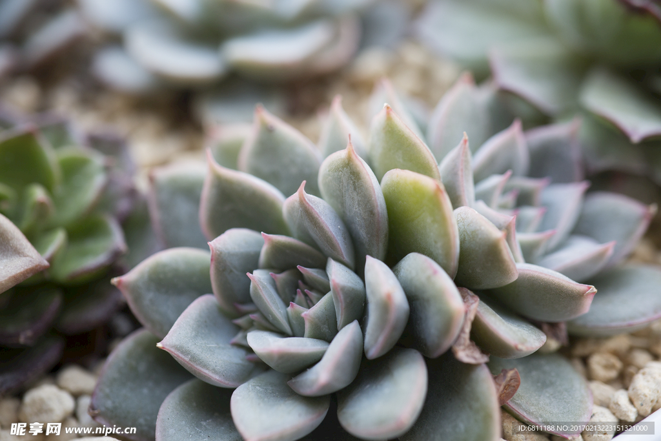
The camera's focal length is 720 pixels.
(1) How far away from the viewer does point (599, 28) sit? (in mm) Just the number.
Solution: 177
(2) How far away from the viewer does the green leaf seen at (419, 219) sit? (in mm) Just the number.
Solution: 127
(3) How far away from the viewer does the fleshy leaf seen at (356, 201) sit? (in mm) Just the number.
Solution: 131
